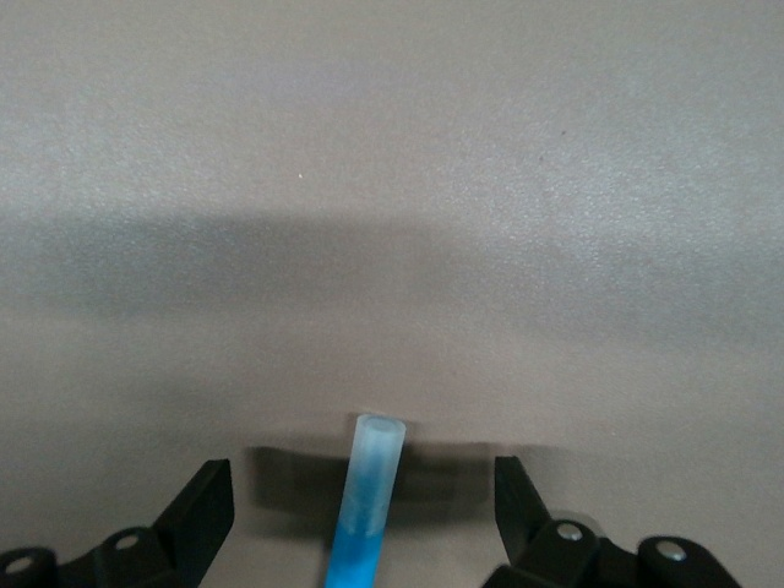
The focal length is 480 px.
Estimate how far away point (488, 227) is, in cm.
14.6
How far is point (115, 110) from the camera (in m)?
0.144
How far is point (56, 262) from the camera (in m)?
0.150
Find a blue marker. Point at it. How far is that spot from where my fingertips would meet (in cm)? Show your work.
Where the fingertips would meet: at (363, 468), depth ≈ 16.4 cm
Blue marker: at (365, 501), depth ≈ 14.9 cm
Forward = object depth − fingertip depth = 14.9 − 16.4 = -1.5 cm
Right of the fingertips ≈ 0.2 cm
Down from the fingertips ≈ 0.5 cm
Total distance = √(forward² + right² + down²) = √((-1.5)² + 0.2² + 0.5²) = 1.6 cm
